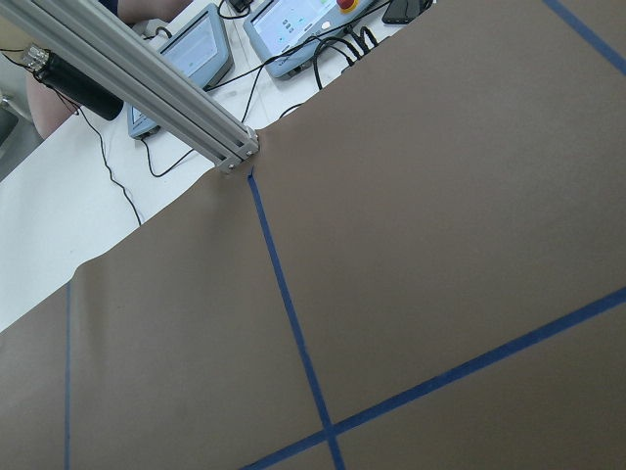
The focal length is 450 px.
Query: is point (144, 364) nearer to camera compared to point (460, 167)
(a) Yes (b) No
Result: (b) No
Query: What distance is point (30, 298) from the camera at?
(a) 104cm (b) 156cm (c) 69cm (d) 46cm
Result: (a) 104cm
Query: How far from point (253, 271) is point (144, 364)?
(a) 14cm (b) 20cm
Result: (b) 20cm
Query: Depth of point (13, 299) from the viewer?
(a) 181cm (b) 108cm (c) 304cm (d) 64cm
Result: (b) 108cm
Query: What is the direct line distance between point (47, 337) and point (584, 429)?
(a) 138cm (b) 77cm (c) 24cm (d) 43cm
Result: (b) 77cm
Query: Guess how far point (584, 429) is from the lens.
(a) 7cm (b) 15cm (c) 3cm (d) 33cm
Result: (d) 33cm
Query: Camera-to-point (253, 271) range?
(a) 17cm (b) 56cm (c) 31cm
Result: (b) 56cm
